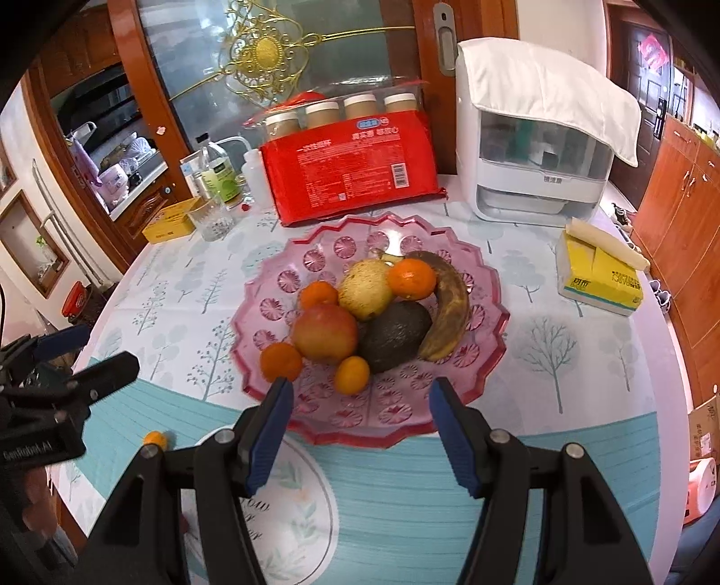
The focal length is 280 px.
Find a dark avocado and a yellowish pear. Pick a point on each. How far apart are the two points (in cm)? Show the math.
Dark avocado: pixel (392, 335), depth ~ 25.6 cm
Yellowish pear: pixel (366, 288), depth ~ 27.7 cm
Offset in the image plane ~ 5.2 cm
Depth offset = 27.7 - 25.6 = 2.1 cm
Total distance = sqrt(offset in the image plane**2 + depth offset**2) = sqrt(5.2**2 + 2.1**2) = 5.6 cm
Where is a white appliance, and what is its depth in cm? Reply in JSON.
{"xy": [537, 135], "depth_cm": 26.6}
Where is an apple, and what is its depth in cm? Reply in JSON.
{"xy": [325, 332], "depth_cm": 25.4}
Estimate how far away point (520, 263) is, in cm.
34.6
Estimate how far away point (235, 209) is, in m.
0.566
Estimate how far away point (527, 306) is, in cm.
30.5
